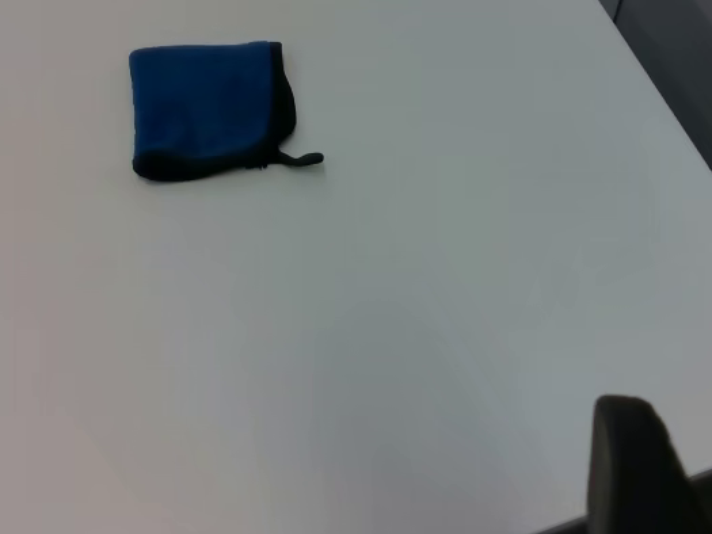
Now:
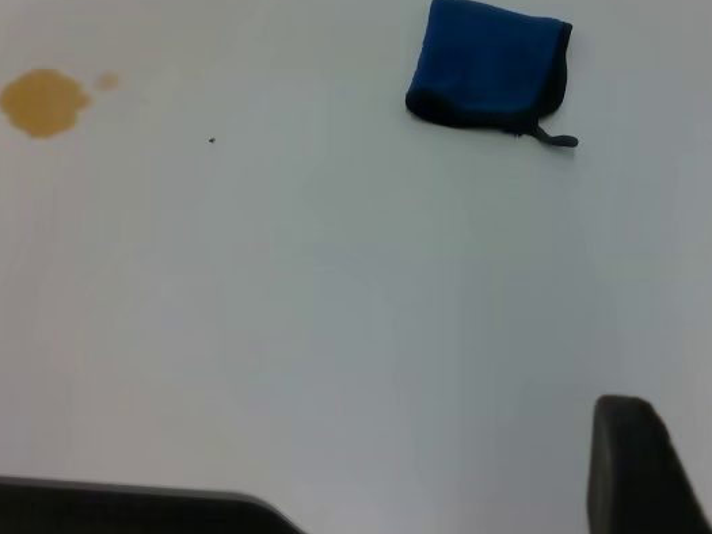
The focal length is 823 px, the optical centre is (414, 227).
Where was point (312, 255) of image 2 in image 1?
[84, 365]
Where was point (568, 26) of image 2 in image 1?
[278, 45]
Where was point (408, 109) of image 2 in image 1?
[139, 175]
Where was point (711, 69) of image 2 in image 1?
[423, 48]
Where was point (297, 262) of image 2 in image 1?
[70, 378]
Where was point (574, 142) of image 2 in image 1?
[320, 158]
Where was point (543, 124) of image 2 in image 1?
[284, 148]
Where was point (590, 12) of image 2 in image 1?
[293, 24]
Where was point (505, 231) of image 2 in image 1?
[281, 266]
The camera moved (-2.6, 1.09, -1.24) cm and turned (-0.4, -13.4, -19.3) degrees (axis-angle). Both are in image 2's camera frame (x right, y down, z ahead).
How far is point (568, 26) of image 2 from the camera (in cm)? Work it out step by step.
Same point in image 1: (278, 45)
Lens distortion: small
Corrected for the turn = (278, 45) rotated by (0.4, 13.4, 19.3) degrees = (537, 37)
Parallax in x = 537 - 568 = -31 px
Pixels from centre = 537 - 414 = 123 px
Depth = (focal length · move right - pixels from centre · move ahead) / parallax = (823 · (-2.6) - 123 · (-1.24)) / (-31) = (-2139.8 - (-152.52)) / (-31) = -1987.28 / (-31) = 64.1 cm
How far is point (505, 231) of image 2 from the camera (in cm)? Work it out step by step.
Same point in image 1: (281, 266)
Lens distortion: small
Corrected for the turn = (281, 266) rotated by (0.4, 13.4, 19.3) degrees = (467, 246)
Parallax in x = 467 - 505 = -38 px
Pixels from centre = 467 - 414 = 53 px
Depth = (focal length · move right - pixels from centre · move ahead) / parallax = (823 · (-2.6) - 53 · (-1.24)) / (-38) = (-2139.8 - (-65.72)) / (-38) = -2074.08 / (-38) = 54.6 cm
